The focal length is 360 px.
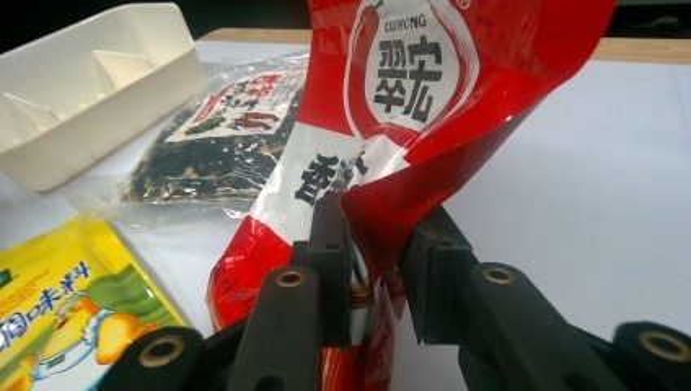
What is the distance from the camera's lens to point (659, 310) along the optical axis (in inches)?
6.08

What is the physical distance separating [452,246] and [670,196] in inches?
7.87

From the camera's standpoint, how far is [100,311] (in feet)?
0.619

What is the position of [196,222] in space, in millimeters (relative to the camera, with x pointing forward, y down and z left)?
(258, 20, 108)

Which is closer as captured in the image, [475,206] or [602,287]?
[602,287]

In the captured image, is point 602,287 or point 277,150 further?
point 277,150

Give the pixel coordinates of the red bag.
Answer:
[424,98]

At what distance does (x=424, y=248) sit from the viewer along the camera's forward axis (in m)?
0.077

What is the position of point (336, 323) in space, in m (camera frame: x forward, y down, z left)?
(0.076, 0.027, 0.002)

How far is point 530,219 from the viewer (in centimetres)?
20.2

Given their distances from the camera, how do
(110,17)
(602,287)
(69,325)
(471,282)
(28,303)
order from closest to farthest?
(471,282), (602,287), (69,325), (28,303), (110,17)

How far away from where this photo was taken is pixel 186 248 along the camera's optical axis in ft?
0.788

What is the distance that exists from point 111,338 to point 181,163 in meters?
0.134

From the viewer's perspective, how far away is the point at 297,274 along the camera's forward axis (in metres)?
0.069

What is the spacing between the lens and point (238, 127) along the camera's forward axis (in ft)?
0.937

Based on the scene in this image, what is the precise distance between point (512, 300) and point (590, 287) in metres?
0.140

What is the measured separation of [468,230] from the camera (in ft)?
0.671

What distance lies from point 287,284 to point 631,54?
39.6 cm
